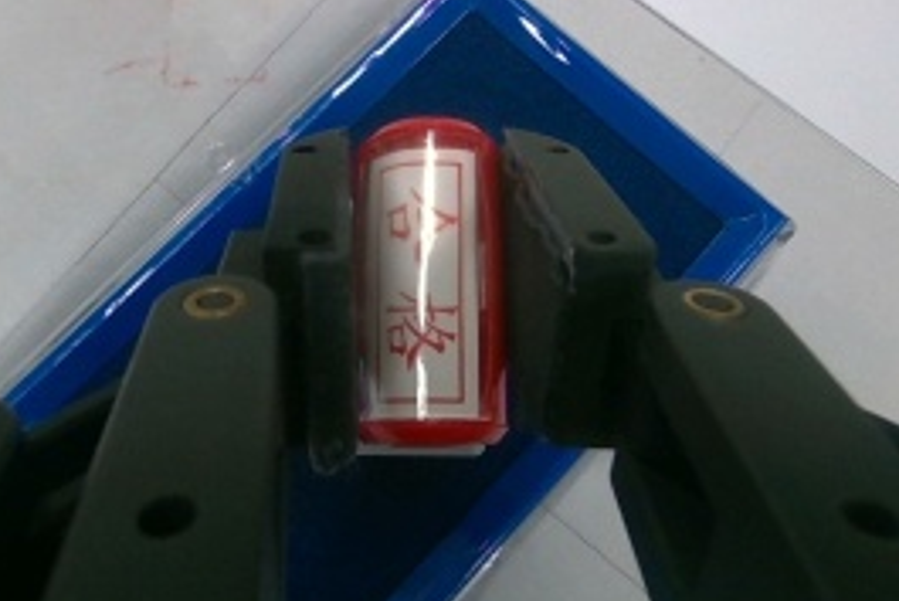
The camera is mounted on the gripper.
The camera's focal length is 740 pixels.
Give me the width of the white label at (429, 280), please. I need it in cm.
1.5 centimeters

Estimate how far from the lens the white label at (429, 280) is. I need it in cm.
10.3 centimeters

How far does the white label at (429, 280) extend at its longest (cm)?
3.8 centimeters

